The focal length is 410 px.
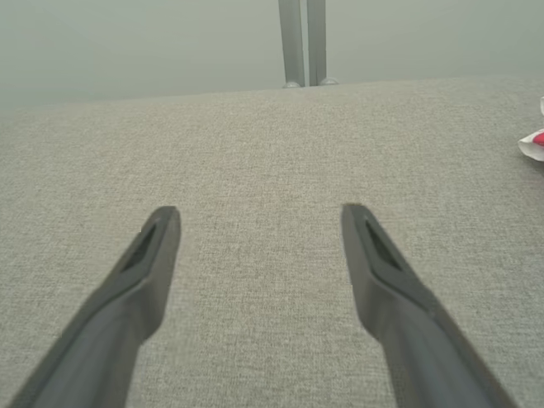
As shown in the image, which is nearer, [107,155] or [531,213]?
[531,213]

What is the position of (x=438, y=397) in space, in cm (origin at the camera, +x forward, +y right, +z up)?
(6.6, 2.6, -3.0)

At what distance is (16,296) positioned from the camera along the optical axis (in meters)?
0.236

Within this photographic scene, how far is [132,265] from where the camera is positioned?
0.086 meters

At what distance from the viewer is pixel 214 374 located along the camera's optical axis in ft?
0.636

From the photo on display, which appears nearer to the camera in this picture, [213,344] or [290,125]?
[213,344]

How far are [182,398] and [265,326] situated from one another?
51 millimetres

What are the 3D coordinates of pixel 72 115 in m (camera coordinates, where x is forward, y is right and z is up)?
(0.447, -0.229, 0.101)

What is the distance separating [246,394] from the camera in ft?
0.613

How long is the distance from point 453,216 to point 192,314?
6.53 inches

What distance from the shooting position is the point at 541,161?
29.1 cm

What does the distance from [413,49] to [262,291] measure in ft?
2.085

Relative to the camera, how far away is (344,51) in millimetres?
729

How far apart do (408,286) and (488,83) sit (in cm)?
40.5

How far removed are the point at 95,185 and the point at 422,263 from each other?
0.242m

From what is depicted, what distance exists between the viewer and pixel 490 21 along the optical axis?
67.3 cm

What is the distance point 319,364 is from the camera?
19.4 centimetres

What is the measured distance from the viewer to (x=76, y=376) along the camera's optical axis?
0.204 feet

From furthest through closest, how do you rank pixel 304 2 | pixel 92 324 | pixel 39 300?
pixel 304 2
pixel 39 300
pixel 92 324

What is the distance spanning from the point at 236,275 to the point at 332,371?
0.240ft

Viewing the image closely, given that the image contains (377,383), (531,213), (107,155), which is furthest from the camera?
(107,155)

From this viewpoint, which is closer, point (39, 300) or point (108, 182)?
point (39, 300)

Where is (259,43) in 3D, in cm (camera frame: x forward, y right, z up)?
(72.2, -2.2, 29.0)
